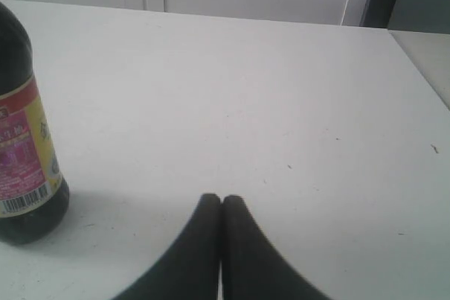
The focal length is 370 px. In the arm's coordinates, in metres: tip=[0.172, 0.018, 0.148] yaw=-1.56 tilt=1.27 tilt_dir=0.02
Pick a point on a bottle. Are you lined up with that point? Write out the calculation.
Bottle: pixel (14, 148)
Going straight down, the gripper lands: below the image
Offset right in the image ≈ -0.128 m
Offset up in the image ≈ 0.100 m
Image right, in the arm's axes = (cos(yaw), sin(yaw)) = (cos(-1.56), sin(-1.56)) = (0.011, -1.000)
Image up, in the arm's axes = (-sin(yaw), cos(yaw)) = (1.000, 0.011)
Move = offset right * image right + offset up * image up = -0.128 * (0.011, -1.000) + 0.100 * (1.000, 0.011) = (0.099, 0.129) m
New position = tip + move = (0.172, 0.018) + (0.099, 0.129) = (0.271, 0.147) m
Distance to move = sqrt(0.099^2 + 0.129^2) = 0.163 m
Lined up (within 0.02 m)? 0.163 >= 0.02, so no
